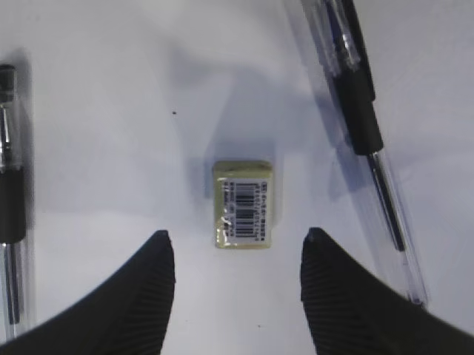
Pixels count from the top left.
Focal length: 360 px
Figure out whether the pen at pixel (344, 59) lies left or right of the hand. For the pen at pixel (344, 59), it's right.
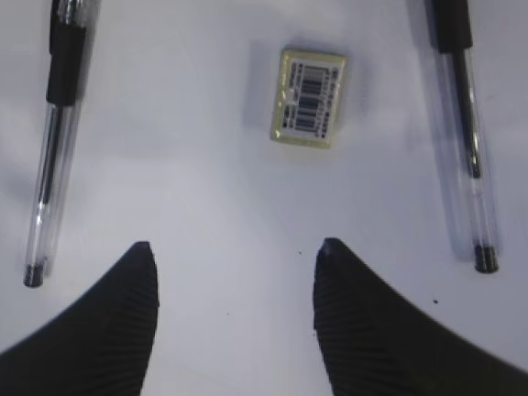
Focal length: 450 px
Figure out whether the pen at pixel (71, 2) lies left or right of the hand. For the pen at pixel (71, 2), it's left.
